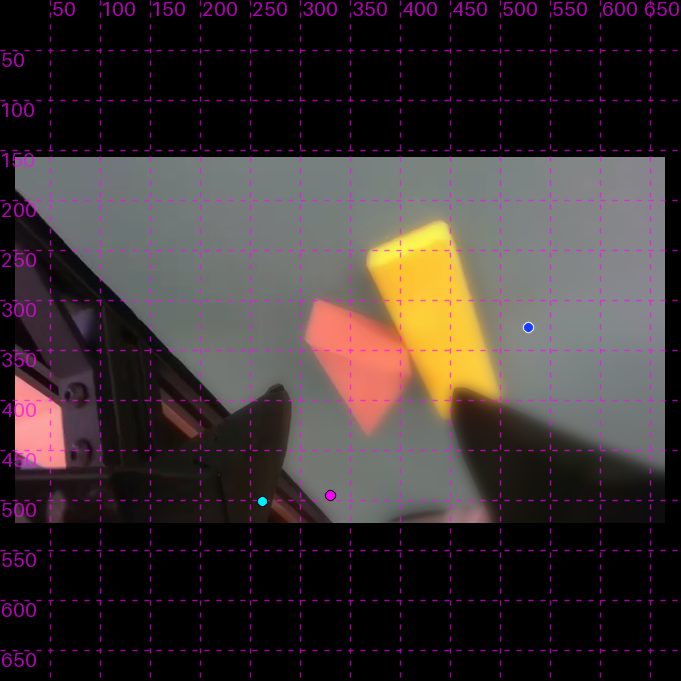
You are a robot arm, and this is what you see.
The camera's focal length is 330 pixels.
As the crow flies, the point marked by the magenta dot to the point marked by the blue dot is 19.5 cm.
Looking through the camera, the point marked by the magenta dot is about 26.1 cm away.
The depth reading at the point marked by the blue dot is 14.6 cm.
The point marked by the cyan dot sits 8.1 cm from the camera.
